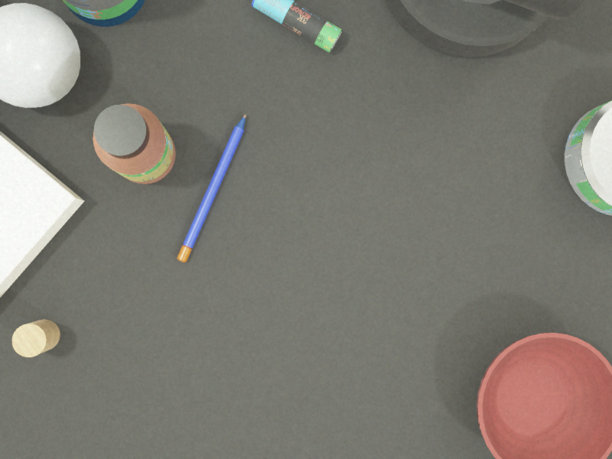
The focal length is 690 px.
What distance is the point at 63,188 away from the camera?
0.459m

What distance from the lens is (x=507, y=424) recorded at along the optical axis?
49.5 cm

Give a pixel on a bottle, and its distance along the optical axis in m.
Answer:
(134,143), 0.399 m

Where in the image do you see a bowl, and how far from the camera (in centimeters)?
[547, 400], 49.8 centimeters

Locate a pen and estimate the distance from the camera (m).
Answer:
[211, 191], 0.484 m

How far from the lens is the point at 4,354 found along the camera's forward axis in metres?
0.475

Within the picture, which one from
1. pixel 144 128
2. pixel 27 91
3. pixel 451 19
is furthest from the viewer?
pixel 451 19

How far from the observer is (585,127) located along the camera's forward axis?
1.585 ft

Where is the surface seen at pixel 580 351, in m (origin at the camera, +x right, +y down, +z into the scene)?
(0.192, 0.085, 0.480)

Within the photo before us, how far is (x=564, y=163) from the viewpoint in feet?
1.658

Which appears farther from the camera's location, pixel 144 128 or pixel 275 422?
pixel 275 422

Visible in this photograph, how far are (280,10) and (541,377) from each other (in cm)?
32.3

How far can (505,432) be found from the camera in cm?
49.1

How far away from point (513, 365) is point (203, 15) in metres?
0.338

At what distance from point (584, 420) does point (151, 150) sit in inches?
13.96

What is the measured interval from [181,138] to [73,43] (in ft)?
0.311

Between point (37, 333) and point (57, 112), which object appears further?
point (57, 112)

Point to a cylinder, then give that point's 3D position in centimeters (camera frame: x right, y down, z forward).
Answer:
[35, 337], at (-17.6, 7.0, 44.6)

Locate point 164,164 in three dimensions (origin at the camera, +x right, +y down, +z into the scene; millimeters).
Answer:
(-94, -44, 457)

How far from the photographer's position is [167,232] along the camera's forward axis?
487mm

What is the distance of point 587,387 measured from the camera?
1.612 feet
